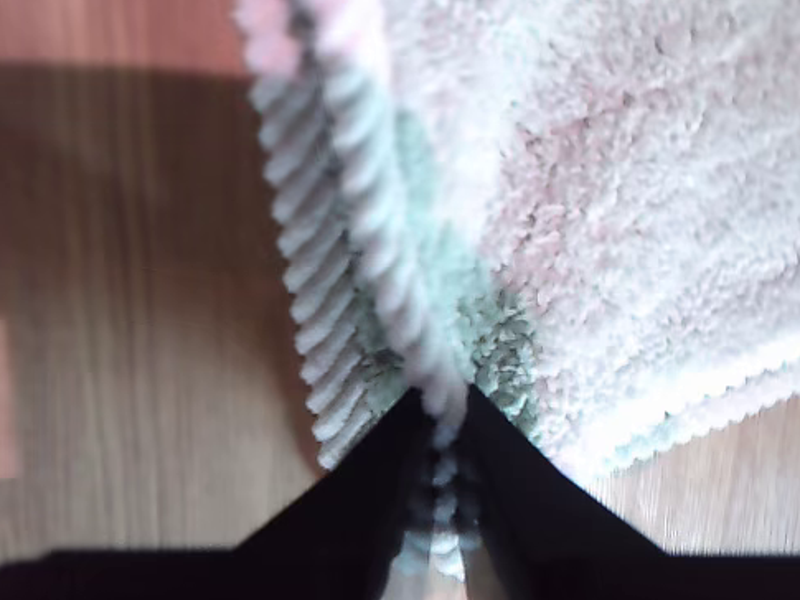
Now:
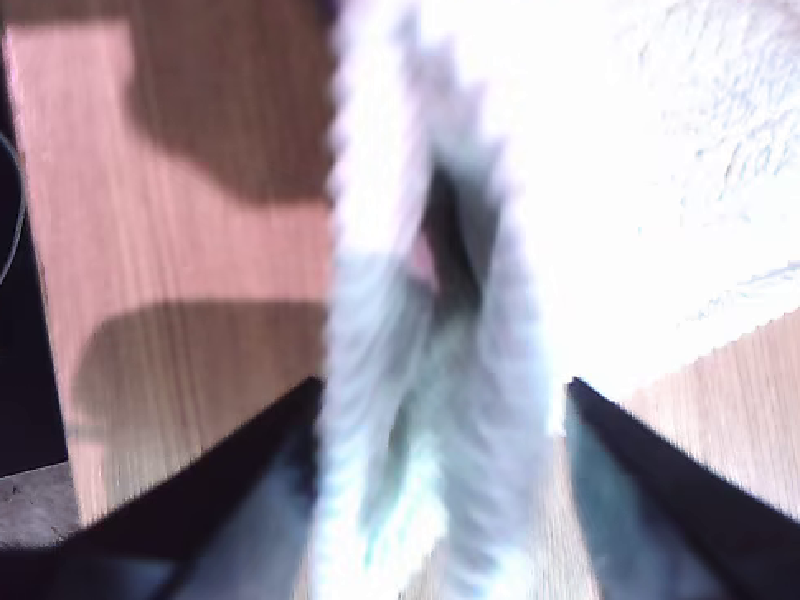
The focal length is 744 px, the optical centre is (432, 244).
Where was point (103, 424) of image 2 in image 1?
[19, 463]
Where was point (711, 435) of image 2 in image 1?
[748, 465]
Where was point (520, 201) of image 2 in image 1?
moved
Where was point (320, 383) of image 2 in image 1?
on the gripper
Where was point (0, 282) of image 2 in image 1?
out of view
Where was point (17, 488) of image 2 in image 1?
out of view
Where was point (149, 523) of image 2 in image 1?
on the gripper
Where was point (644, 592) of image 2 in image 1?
on the gripper
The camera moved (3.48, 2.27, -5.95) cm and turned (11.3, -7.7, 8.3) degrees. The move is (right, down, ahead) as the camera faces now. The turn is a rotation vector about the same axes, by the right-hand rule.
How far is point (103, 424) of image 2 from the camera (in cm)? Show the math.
Same point in image 1: (19, 463)
Lens distortion: small
Without the rotation = (19, 463) rotated by (-11.3, 7.7, -8.3) degrees = (158, 668)
Disparity in y = 668 - 424 = 244 px
Pixels from centre = 668 - 244 = 424 px
Depth = (focal length · move down - pixels from centre · move ahead) / disparity = (744 · 2.27 - 424 · (-5.95)) / 244 = (1688.88 - (-2522.8)) / 244 = 4211.68 / 244 = 17.3 cm
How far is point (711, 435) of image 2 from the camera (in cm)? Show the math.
Same point in image 1: (748, 465)
Lens distortion: small
Without the rotation = (748, 465) rotated by (-11.3, 7.7, -8.3) degrees = (952, 596)
Disparity in x = 952 - 711 = 241 px
Pixels from centre = 952 - 432 = 520 px
Depth = (focal length · move right - pixels from centre · move ahead) / disparity = (744 · 3.48 - 520 · (-5.95)) / 241 = (2589.12 - (-3094)) / 241 = 5683.12 / 241 = 23.6 cm
